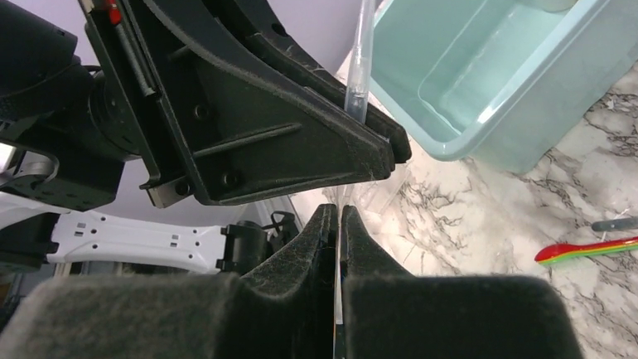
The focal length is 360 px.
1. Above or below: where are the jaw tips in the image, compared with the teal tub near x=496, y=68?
The jaw tips appear below the teal tub near x=496, y=68 in the image.
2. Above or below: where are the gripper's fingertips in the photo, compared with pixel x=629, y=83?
The gripper's fingertips appear below pixel x=629, y=83 in the photo.
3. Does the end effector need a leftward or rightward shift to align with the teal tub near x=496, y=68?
Looks like right.
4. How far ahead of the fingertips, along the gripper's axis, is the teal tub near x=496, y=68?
Looks like 11.5 in.
